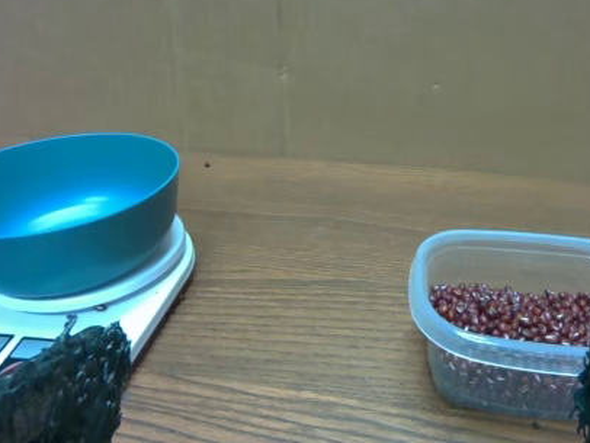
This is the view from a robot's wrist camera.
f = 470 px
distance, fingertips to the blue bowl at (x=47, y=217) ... 15.7 in
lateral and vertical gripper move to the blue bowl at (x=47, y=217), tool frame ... 10.5 in to the left, 4.8 in down
